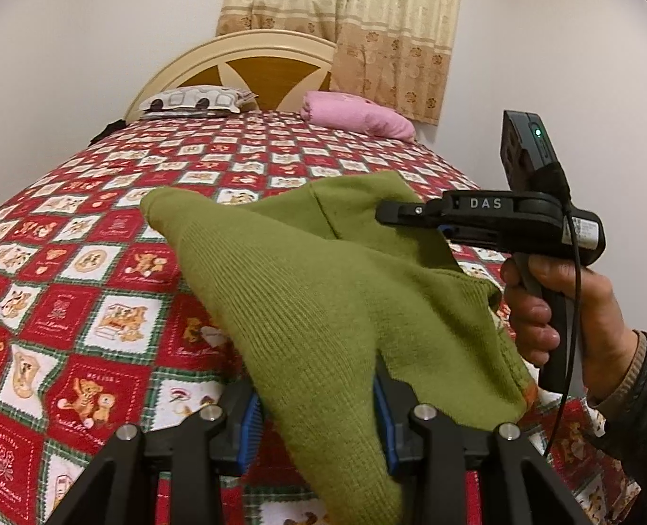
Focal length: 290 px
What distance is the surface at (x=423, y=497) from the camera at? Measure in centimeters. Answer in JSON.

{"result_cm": 4.5}

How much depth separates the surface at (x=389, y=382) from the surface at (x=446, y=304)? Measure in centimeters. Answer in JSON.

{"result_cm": 6.2}

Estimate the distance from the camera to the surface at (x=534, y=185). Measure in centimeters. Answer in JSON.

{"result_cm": 14.8}

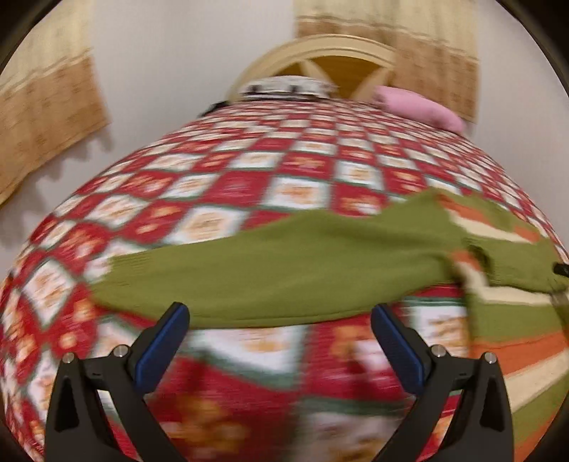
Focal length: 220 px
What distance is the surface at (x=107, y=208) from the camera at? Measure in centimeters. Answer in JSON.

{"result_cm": 31.7}

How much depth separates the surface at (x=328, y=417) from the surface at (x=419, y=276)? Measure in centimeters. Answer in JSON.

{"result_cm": 6.7}

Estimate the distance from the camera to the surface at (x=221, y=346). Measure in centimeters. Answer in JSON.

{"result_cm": 14.8}

